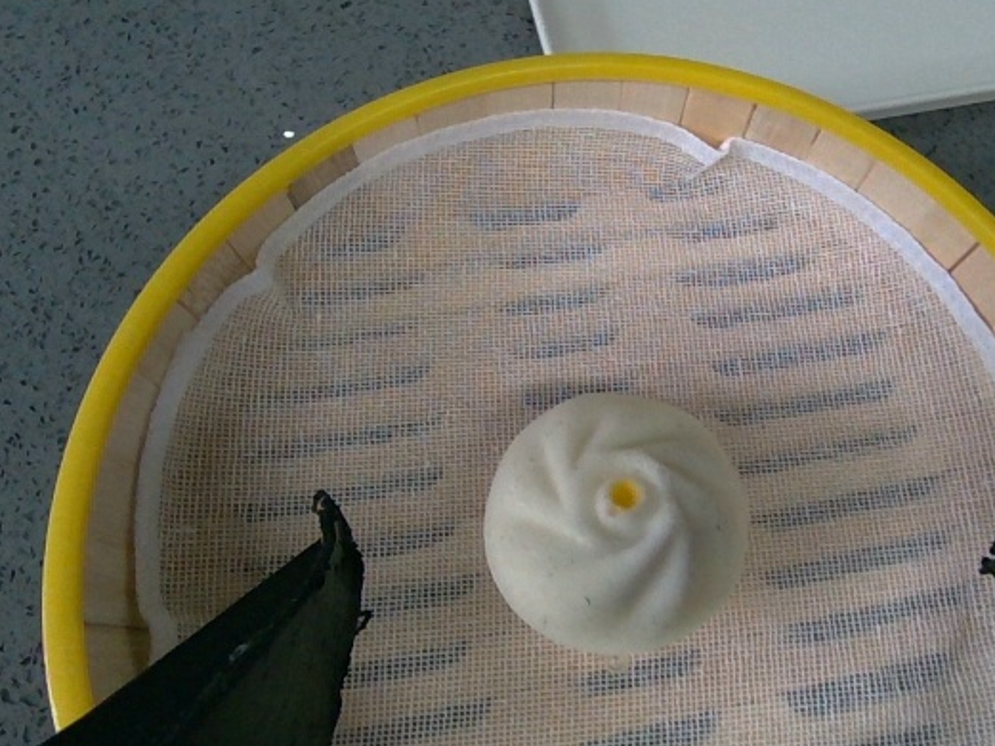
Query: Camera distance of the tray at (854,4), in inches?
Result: 11.2 inches
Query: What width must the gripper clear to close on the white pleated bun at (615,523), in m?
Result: 0.054 meters
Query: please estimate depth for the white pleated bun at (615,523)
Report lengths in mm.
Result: 144 millimeters
